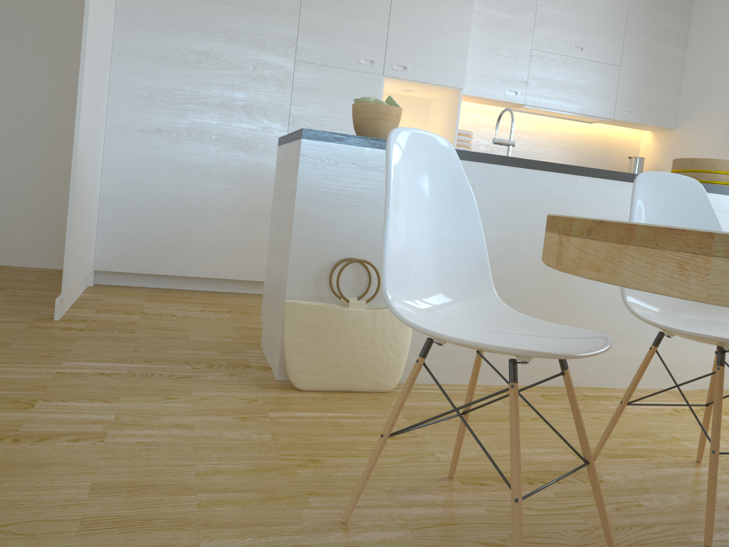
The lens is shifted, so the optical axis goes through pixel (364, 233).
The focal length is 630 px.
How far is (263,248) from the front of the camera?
13.5 ft

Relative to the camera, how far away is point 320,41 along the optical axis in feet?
13.5

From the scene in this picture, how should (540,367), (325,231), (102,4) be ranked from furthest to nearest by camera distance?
(102,4) → (540,367) → (325,231)

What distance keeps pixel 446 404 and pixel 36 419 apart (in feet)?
4.38

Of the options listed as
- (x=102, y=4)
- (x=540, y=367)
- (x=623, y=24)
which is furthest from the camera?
(x=623, y=24)

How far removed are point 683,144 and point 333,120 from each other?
2917 millimetres

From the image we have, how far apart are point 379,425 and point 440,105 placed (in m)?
3.20

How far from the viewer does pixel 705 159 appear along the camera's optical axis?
3.04 metres

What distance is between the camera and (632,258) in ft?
2.09

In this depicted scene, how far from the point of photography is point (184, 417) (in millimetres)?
1908

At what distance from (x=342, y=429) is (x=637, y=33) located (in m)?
4.37

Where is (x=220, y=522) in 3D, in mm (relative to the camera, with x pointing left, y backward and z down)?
(308, -1345, 616)

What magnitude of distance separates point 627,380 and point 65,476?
232 centimetres

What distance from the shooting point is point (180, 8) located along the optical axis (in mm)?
3851

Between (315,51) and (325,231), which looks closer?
(325,231)

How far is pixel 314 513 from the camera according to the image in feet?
4.67

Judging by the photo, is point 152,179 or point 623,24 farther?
point 623,24

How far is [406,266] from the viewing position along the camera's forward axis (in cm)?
142

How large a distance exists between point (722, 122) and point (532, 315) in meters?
3.09

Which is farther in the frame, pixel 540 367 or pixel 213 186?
pixel 213 186

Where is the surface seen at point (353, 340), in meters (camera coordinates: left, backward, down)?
(0.04, -2.29, 0.39)

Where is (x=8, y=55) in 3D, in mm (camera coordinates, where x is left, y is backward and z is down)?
(2347, -4150, -1175)

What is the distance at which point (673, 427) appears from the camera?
7.64ft
